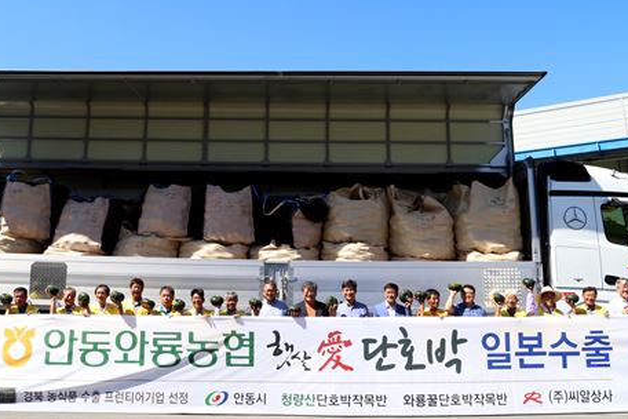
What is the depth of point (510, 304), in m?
7.02
